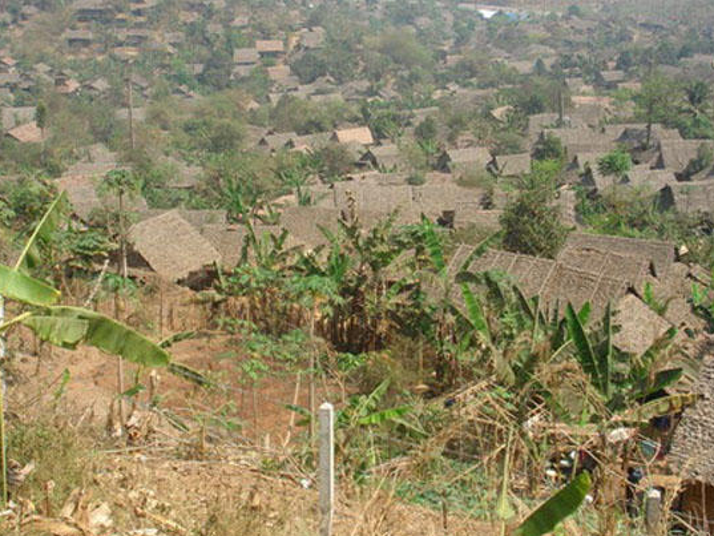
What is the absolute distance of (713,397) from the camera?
28.1 ft

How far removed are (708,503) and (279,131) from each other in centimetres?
4137

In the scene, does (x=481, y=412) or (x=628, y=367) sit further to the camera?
(x=628, y=367)

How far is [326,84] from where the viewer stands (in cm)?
6337

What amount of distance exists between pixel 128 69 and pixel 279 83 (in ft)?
33.4

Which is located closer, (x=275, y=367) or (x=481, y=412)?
(x=481, y=412)

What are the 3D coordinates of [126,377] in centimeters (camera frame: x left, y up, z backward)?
(231, -109, -916)

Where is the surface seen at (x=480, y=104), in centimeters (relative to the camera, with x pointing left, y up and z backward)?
(-748, 989, -5458)

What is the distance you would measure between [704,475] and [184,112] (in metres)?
45.2

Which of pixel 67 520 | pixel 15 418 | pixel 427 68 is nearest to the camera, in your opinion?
pixel 67 520

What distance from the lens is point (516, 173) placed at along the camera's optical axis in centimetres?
3334

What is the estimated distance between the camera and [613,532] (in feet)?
11.5

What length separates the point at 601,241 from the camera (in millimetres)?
18211

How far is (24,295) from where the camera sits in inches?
179

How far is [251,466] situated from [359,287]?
259 inches

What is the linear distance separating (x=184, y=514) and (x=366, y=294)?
283 inches

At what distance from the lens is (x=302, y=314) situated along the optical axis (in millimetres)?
11764

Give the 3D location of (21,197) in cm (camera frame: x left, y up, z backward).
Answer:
(522, 110, -1420)

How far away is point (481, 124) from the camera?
151 feet

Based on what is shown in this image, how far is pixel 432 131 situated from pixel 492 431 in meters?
39.6

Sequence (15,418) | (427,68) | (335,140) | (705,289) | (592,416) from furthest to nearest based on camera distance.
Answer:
(427,68), (335,140), (705,289), (592,416), (15,418)

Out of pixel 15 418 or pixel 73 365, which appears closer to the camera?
pixel 15 418

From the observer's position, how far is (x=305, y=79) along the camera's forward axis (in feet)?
212
